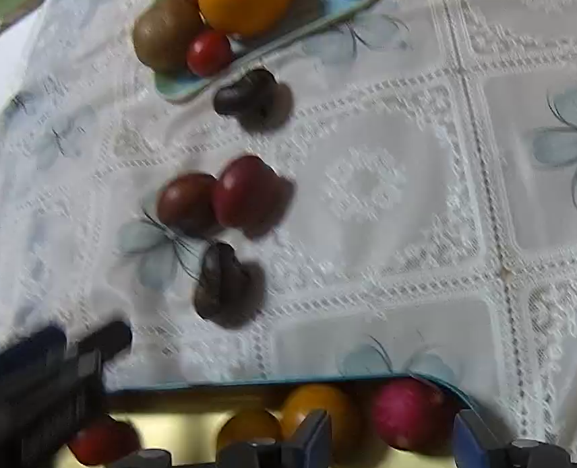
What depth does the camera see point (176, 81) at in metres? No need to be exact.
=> 0.38
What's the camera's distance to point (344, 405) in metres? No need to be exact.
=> 0.22
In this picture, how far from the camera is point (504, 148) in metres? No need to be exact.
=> 0.25
